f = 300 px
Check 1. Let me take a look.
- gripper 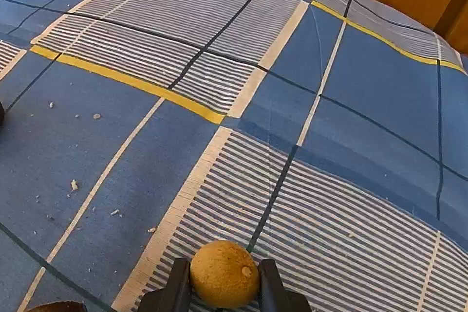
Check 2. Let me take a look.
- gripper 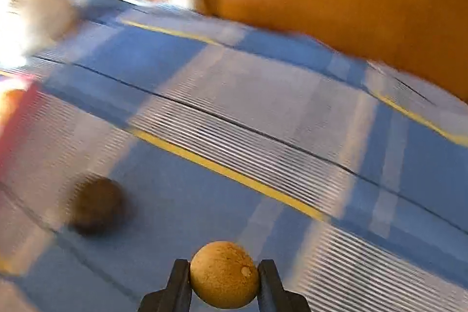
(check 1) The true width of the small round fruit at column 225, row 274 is 26 millimetres.
